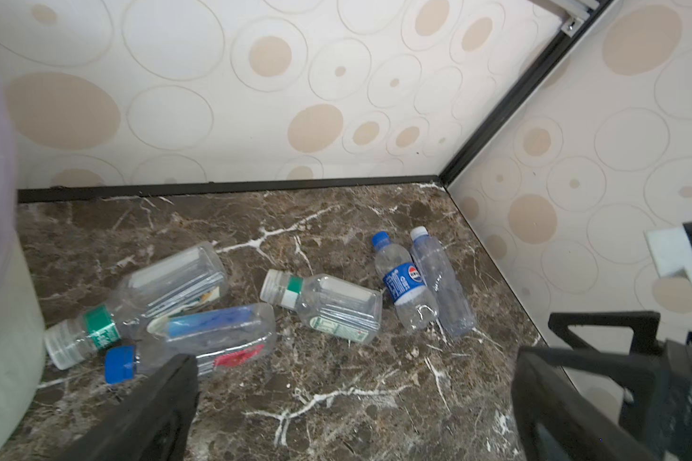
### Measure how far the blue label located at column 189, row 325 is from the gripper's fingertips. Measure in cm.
31.2 cm

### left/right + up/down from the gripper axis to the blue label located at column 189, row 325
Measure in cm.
left: 17.3 cm and down: 18.3 cm

